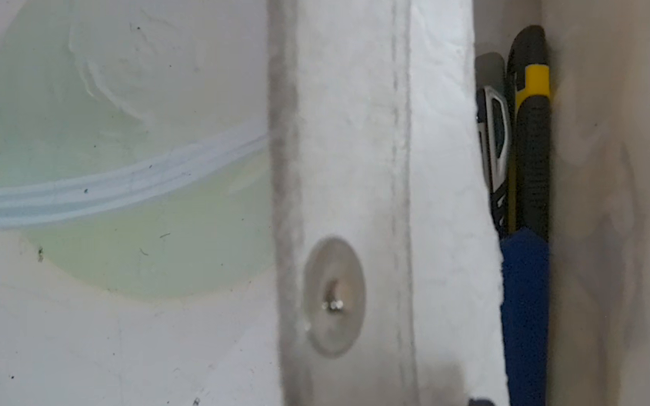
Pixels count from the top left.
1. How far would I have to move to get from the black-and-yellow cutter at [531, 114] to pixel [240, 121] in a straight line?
It's about 14.8 centimetres.
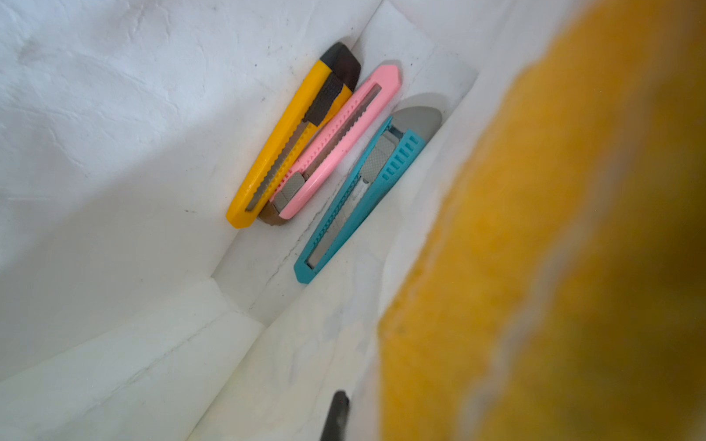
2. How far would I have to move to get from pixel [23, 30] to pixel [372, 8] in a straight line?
It's about 21.1 centimetres.
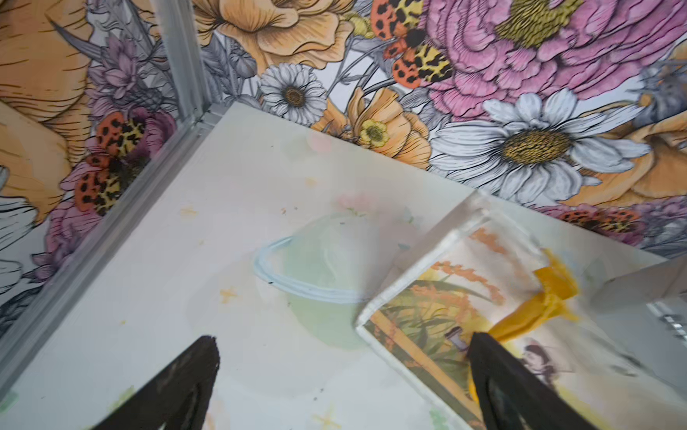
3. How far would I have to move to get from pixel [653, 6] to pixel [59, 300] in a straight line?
It's about 76.1 centimetres.
